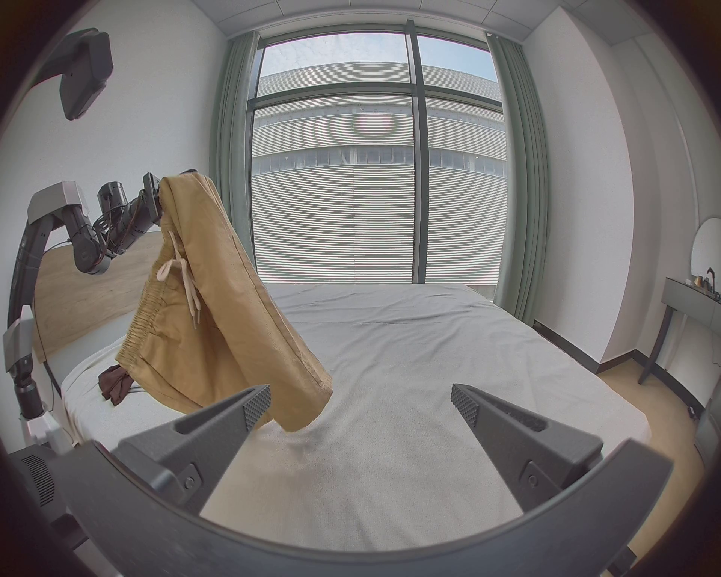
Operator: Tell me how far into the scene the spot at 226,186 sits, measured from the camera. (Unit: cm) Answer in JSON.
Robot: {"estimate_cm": 124.6}
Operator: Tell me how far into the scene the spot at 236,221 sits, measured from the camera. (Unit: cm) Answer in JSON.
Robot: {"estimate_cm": 133.6}
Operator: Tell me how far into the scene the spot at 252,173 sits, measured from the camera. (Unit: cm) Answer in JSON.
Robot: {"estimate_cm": 140.6}
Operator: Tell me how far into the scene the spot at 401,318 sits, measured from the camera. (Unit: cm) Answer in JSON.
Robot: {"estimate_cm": 86.9}
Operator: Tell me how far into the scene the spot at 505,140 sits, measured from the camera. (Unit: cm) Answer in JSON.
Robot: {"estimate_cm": 110.4}
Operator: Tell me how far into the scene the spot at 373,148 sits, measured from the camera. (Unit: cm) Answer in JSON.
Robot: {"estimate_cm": 135.3}
